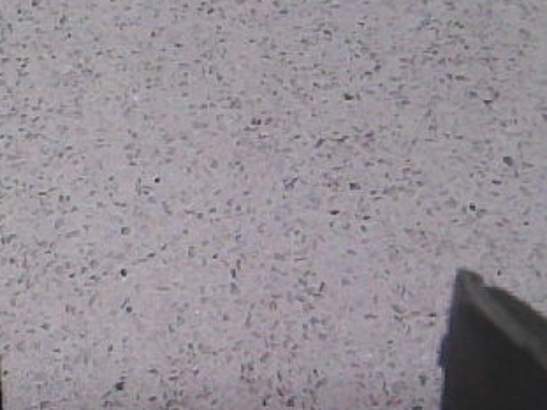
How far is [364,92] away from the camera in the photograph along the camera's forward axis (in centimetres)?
28.3

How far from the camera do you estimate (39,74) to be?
28.3 cm

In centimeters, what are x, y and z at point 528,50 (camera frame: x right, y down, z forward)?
(8.5, -5.2, 29.3)

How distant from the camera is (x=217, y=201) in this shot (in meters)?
0.262

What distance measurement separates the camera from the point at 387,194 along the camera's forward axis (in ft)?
0.867

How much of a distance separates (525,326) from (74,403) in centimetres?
15.8

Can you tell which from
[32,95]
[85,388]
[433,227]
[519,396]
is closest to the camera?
[519,396]

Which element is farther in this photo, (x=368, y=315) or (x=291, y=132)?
(x=291, y=132)

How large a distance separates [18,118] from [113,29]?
4.7 cm

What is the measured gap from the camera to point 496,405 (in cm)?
10.3

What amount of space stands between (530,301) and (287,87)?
0.099 m

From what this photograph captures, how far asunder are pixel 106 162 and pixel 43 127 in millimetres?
26

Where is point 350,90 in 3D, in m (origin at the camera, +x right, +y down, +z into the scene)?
(0.025, -0.038, 0.283)

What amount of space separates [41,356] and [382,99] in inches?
5.22

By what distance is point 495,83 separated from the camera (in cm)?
28.6

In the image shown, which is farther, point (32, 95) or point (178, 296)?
point (32, 95)

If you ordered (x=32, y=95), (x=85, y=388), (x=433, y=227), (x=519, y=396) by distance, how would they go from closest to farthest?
(x=519, y=396) → (x=85, y=388) → (x=433, y=227) → (x=32, y=95)

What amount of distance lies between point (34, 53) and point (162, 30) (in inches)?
1.76

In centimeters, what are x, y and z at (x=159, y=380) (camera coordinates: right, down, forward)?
(-3.1, 4.7, 23.5)

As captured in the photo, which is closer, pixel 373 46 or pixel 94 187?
pixel 94 187

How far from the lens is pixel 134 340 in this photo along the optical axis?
0.240 m

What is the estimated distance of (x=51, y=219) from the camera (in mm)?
257

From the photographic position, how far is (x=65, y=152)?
26.9 centimetres
